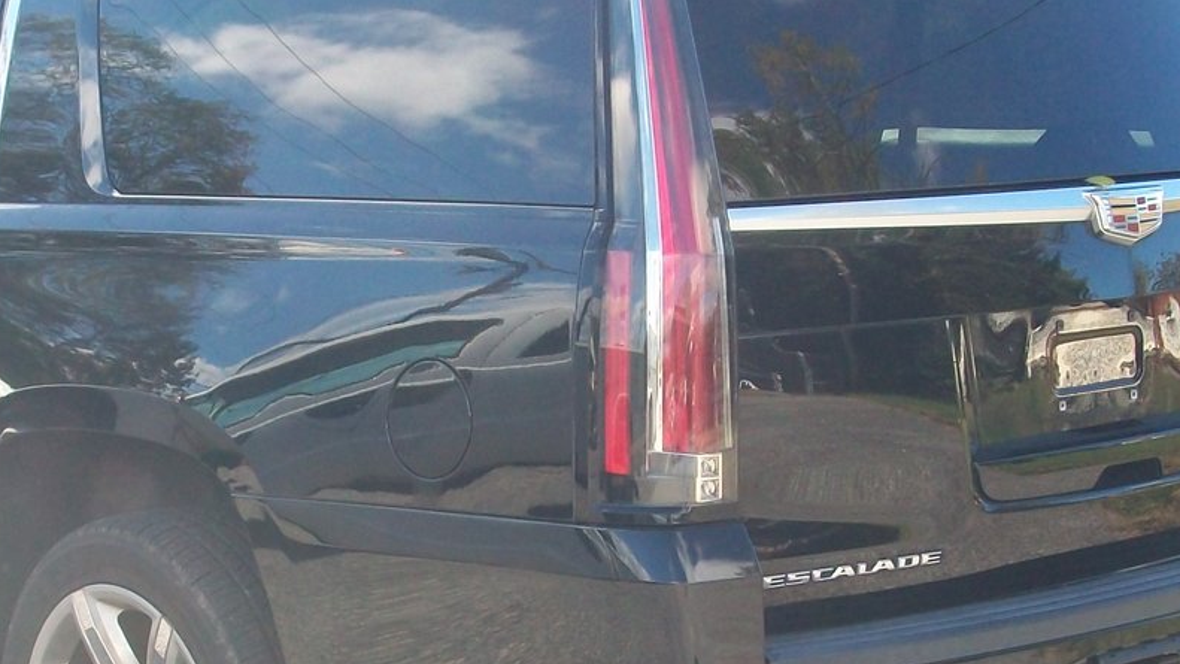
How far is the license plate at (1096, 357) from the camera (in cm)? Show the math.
Opposite edges: (1052, 360), (1141, 360)
True size ~ 13.6 cm
Size in pixels = 1141 - 1052 = 89 px
Focal length ~ 2740 px
Distance = focal length * true size / size in pixels = 2740 * 13.6 / 89 = 418.7 cm
